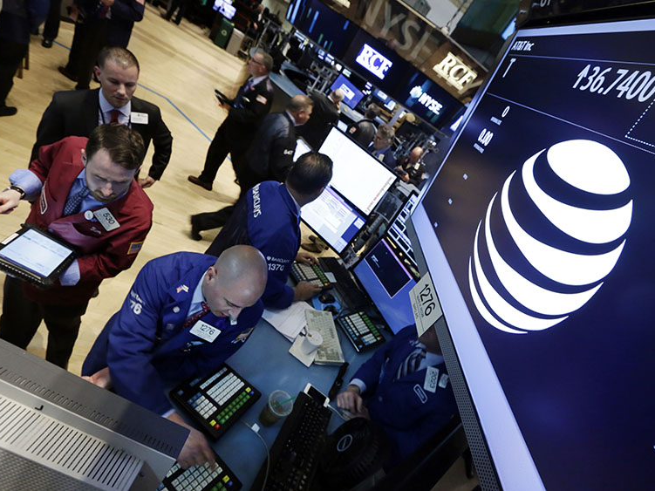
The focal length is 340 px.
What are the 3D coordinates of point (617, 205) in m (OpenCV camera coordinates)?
(0.51, -0.07, 0.61)

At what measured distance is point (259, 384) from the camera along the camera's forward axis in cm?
157

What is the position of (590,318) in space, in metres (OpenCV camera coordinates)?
(0.44, 0.12, 0.58)

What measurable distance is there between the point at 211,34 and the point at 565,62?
12.7 meters

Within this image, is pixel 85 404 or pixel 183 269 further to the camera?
pixel 183 269

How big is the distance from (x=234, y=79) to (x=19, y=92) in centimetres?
538

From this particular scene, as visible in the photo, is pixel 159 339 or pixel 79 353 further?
pixel 79 353

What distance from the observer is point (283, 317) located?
6.34 feet

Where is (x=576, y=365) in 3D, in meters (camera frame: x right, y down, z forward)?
(0.42, 0.20, 0.58)

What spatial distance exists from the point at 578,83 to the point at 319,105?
450 centimetres

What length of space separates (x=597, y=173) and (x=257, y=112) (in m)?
3.56

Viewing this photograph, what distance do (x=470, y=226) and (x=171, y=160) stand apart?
4398 mm

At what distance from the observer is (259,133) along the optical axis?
331 cm

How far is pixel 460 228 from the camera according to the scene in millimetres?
1102

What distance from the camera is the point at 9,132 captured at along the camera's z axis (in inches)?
130

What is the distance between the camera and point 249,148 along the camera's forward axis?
3.67 metres

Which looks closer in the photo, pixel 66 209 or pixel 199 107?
pixel 66 209

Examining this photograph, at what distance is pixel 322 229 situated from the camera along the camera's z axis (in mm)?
2697

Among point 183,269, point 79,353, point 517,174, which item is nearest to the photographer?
point 517,174

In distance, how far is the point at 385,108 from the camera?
10021mm

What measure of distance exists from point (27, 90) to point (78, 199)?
3.82 m

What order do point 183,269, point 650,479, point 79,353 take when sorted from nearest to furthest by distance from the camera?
1. point 650,479
2. point 183,269
3. point 79,353

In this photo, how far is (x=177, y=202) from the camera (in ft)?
12.8
